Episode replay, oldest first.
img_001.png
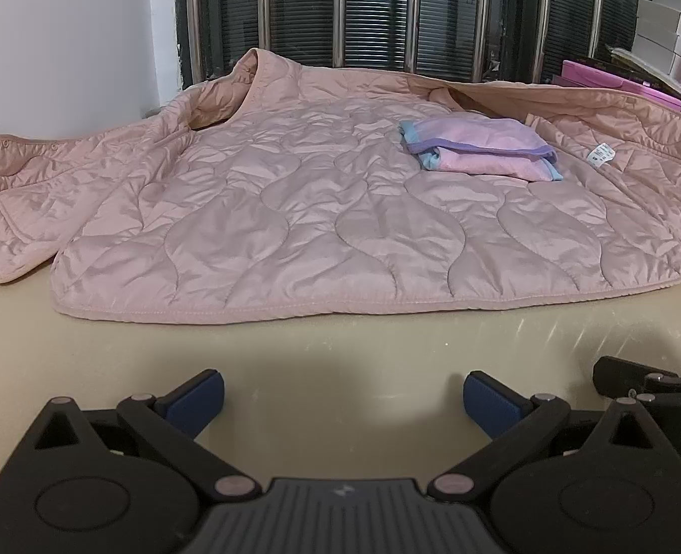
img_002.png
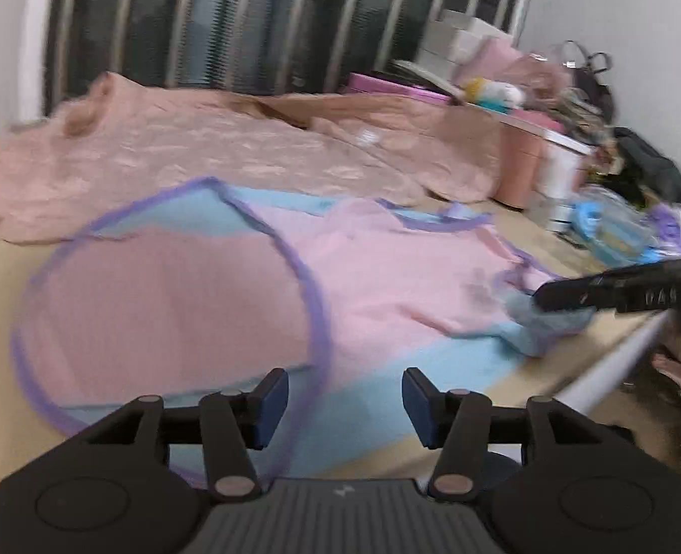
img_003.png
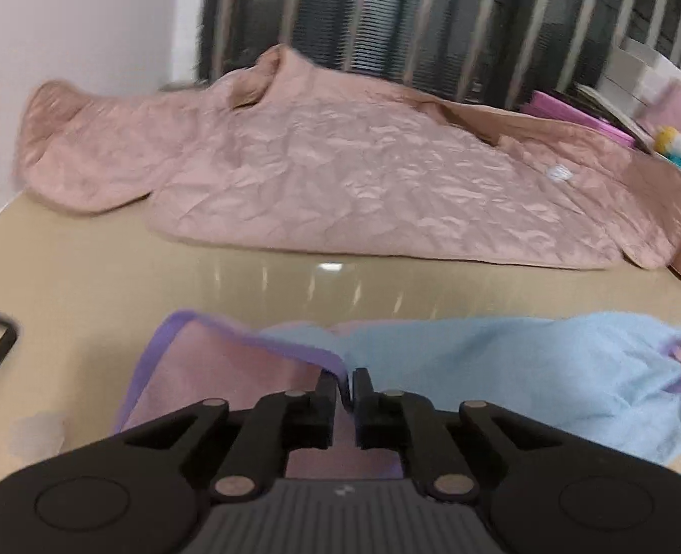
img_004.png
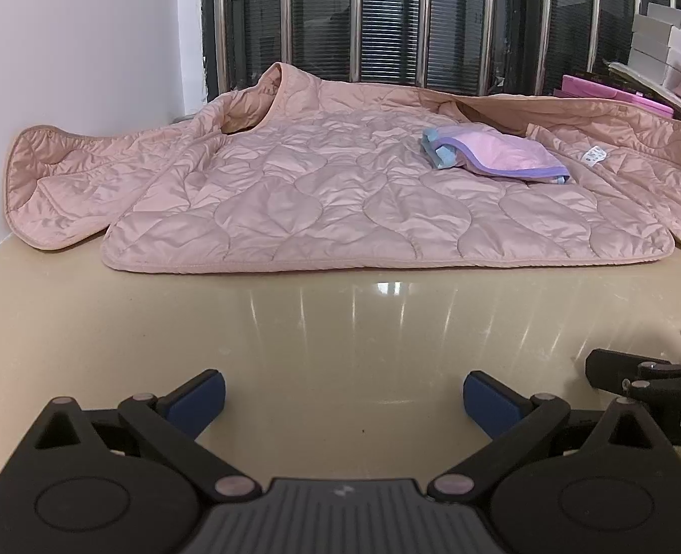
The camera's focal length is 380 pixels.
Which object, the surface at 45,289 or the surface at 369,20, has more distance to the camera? The surface at 369,20.
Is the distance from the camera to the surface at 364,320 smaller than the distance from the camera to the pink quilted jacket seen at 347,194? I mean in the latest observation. Yes.
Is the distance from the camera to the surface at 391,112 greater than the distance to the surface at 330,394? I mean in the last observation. Yes.
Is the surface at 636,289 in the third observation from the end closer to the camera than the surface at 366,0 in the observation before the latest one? Yes.
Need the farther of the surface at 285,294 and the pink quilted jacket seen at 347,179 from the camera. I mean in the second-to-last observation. The pink quilted jacket seen at 347,179.
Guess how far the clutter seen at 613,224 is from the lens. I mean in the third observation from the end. 393 mm.
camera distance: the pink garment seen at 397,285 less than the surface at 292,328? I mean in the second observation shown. No.
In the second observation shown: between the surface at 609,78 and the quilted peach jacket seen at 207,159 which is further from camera The surface at 609,78.
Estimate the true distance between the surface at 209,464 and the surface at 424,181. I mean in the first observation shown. 294 mm.
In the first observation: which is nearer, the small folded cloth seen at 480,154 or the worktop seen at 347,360 The worktop.
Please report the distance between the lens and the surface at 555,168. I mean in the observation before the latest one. 503 mm.
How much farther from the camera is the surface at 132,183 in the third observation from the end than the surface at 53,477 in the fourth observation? 326 mm.
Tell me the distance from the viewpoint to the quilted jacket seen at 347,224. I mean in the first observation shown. 251 mm.
